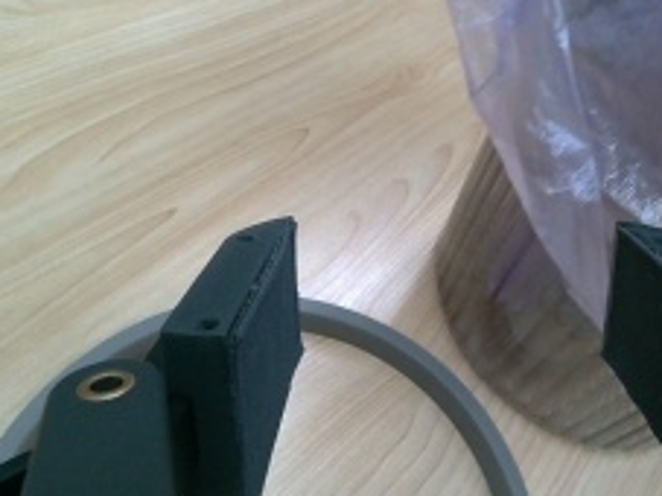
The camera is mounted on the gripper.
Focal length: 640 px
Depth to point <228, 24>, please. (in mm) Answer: 421 mm
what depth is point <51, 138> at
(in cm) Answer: 33.6 cm
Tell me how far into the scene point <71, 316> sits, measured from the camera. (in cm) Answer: 28.1 cm
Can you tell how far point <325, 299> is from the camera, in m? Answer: 0.311 m
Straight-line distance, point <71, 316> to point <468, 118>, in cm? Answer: 27.1 cm
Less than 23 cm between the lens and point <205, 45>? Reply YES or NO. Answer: NO
